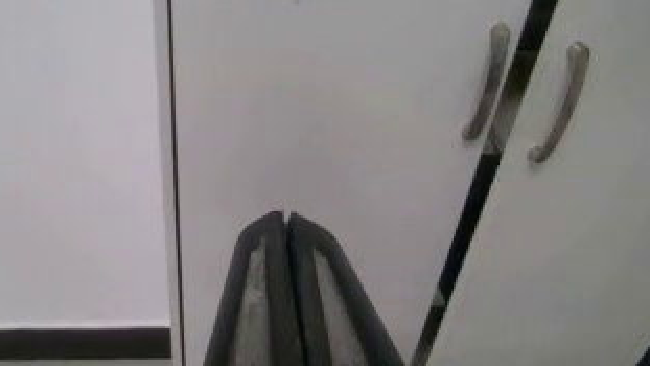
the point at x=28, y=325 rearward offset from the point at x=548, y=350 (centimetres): 27
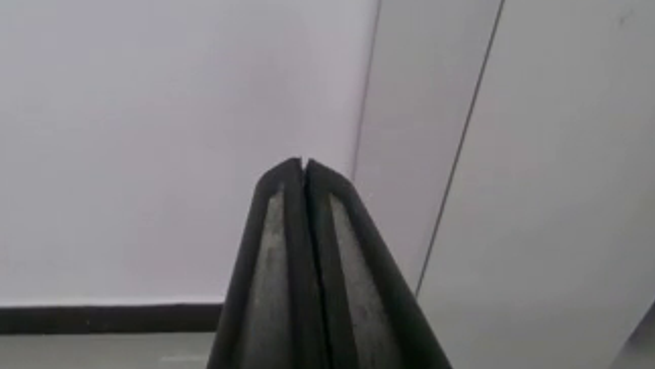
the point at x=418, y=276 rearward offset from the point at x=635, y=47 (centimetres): 15
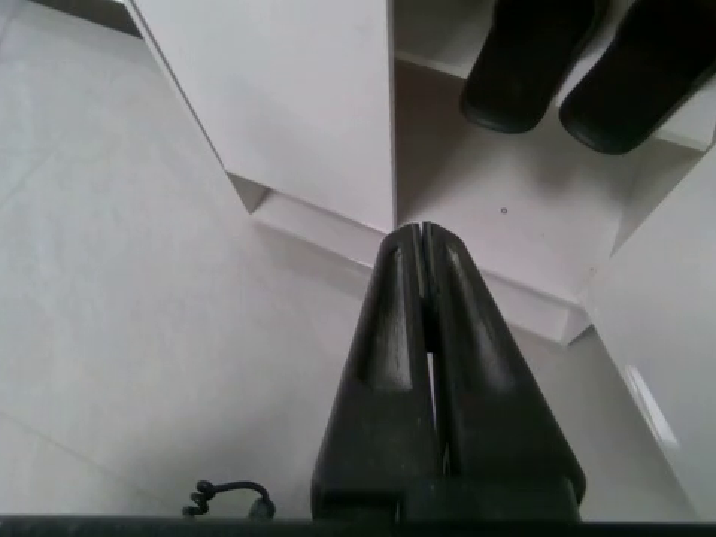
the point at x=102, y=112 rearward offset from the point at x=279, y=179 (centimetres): 34
